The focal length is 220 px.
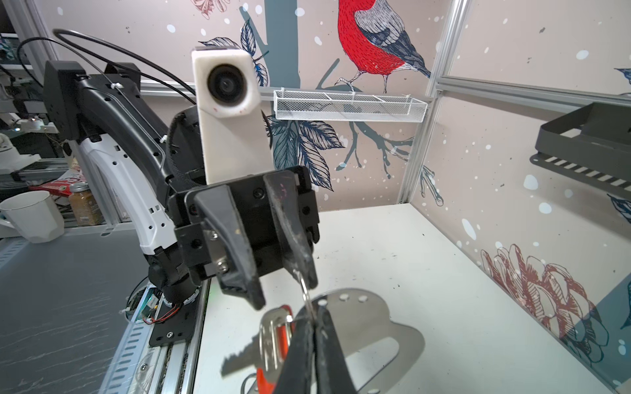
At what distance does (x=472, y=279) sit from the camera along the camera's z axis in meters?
0.582

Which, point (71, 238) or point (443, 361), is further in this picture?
point (71, 238)

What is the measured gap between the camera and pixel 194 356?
0.397 m

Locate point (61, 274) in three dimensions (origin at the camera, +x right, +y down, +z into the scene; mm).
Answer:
(-585, 176, 512)

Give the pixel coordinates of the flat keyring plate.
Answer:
[369,317]

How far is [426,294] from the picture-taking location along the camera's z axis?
21.03 inches

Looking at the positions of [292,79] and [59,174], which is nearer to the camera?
[292,79]

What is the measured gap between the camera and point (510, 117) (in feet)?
1.832

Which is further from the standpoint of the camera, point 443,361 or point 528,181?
point 528,181

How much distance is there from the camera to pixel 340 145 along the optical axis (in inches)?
30.60

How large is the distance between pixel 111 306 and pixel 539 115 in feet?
3.315

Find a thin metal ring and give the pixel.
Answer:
(306, 296)

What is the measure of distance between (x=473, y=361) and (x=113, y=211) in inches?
37.70

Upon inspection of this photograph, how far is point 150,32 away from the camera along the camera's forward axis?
0.525 m

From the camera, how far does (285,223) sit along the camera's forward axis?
120 millimetres

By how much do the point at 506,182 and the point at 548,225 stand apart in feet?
0.412

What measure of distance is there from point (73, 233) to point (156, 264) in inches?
18.11

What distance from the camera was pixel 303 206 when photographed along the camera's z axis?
0.618 ft

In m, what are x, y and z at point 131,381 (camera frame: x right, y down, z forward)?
(-0.298, 0.287, 0.361)
